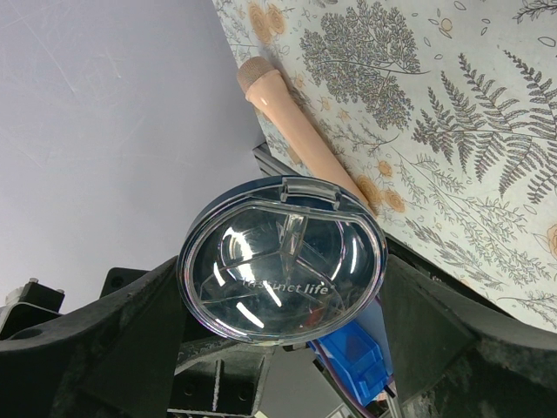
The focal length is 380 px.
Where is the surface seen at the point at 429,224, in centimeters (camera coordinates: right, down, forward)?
(14.3, 1.4, 35.3)

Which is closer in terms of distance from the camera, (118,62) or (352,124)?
(352,124)

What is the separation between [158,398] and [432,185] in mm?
276

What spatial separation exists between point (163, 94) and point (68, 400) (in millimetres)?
596

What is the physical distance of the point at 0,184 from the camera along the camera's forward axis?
0.54 meters

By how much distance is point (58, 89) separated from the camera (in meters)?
0.53

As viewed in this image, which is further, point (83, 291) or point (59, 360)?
point (83, 291)

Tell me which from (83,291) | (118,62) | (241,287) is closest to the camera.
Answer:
(241,287)

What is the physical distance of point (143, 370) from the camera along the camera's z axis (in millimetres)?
96

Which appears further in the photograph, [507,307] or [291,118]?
[291,118]

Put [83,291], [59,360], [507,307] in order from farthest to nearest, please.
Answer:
[83,291]
[507,307]
[59,360]

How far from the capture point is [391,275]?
0.12 meters

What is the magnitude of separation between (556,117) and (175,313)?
0.21 meters

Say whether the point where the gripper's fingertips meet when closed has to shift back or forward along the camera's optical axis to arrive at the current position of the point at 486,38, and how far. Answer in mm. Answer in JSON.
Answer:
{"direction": "forward", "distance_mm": 54}

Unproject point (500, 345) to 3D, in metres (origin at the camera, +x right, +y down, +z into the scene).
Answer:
(0.037, 0.022, 0.060)

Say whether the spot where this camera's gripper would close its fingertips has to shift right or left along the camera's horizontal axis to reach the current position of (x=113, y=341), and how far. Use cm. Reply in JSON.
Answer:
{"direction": "left", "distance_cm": 3.8}

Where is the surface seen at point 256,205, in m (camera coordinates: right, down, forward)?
(-0.007, -0.001, 0.127)

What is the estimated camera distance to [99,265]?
2.211 feet

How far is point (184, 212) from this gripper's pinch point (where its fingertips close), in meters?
0.59

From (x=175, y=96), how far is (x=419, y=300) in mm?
591

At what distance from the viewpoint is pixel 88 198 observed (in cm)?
61.5

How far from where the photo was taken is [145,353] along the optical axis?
0.322 feet

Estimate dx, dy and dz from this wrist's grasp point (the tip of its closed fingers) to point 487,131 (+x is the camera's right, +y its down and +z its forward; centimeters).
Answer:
(13.2, -6.9, 8.9)

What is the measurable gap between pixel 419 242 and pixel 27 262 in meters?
0.60

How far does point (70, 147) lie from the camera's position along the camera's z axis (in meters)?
0.57

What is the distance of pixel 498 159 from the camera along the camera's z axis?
0.795ft

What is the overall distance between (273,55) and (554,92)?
0.31 metres
